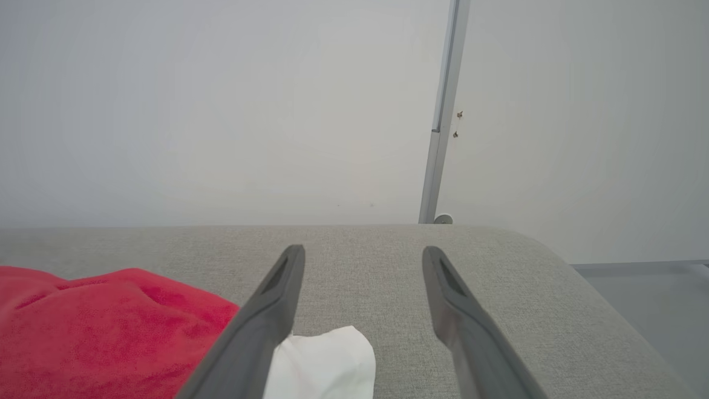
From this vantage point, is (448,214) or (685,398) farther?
(448,214)

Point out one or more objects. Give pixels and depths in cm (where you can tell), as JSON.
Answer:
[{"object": "garment", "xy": [82, 336]}, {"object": "metal post", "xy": [445, 106], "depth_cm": 56.6}]

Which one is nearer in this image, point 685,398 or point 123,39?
point 685,398

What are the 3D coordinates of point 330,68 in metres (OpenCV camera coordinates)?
(-0.038, -0.208, 0.478)

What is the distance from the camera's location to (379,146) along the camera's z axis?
545 millimetres

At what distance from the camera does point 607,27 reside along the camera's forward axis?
0.532 metres

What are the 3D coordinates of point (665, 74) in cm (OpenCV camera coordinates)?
(63.6, -25.7, 58.0)

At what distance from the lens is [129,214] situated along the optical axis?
545 millimetres

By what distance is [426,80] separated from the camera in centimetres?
50.3

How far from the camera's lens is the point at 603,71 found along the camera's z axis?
568 mm

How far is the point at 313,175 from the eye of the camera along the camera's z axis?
0.553m

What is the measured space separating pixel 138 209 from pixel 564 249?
95.6 centimetres

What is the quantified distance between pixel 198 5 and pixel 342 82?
22.7 centimetres

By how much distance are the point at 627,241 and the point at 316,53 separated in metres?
0.891

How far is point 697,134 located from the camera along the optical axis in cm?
64.0

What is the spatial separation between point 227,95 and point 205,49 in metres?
0.070

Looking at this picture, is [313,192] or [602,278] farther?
[602,278]

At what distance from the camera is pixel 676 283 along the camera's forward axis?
834 mm
